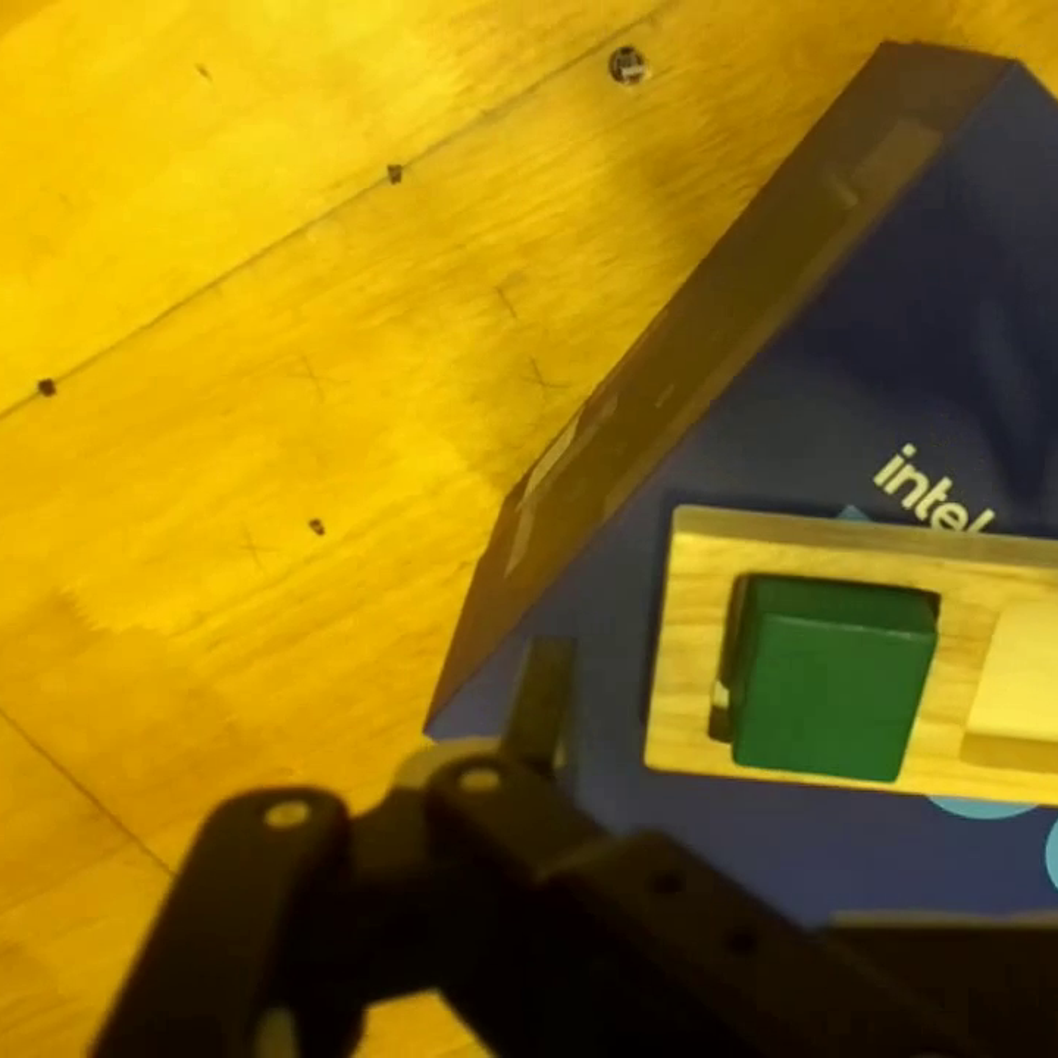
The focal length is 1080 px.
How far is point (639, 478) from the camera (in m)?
0.204
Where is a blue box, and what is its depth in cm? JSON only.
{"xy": [952, 350], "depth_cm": 19.0}
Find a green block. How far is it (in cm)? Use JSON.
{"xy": [829, 637], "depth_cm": 19.0}
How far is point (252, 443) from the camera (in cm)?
33.4
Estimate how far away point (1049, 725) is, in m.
0.224
